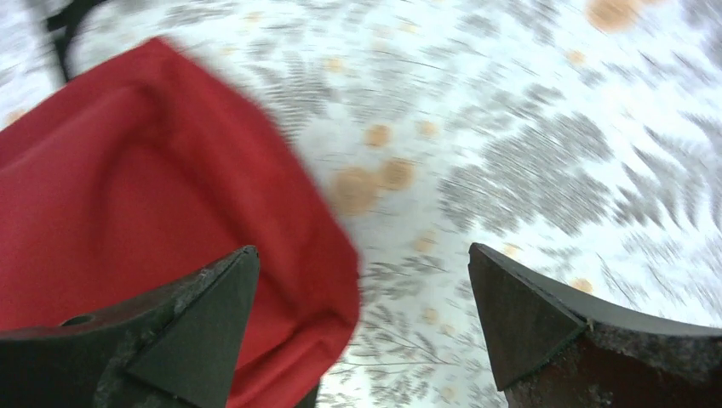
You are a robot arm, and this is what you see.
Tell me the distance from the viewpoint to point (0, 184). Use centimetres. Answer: About 22.6 centimetres.
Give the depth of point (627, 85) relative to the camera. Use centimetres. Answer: About 31.9 centimetres.
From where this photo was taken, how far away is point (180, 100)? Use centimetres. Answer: About 28.5 centimetres.
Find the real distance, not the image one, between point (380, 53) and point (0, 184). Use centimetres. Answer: About 29.7 centimetres.
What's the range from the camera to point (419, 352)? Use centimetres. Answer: About 32.2 centimetres.
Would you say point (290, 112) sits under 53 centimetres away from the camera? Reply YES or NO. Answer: YES.
